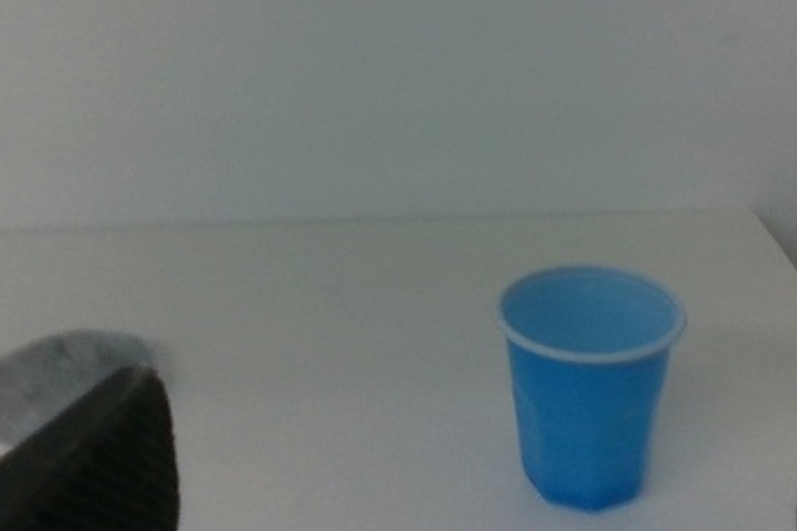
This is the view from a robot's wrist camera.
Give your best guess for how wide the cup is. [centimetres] Around 5.4 cm.
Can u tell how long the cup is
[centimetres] Around 9.2 cm.
